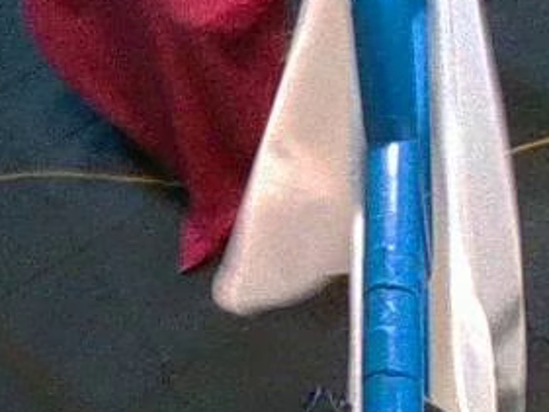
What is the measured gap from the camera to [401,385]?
0.078 m

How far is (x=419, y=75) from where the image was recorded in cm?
10.3

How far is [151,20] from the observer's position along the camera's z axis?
45.05 inches

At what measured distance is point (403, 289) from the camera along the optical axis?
0.286ft

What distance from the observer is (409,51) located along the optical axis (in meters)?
0.102

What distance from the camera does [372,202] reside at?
97 millimetres

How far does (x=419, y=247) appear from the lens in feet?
0.304

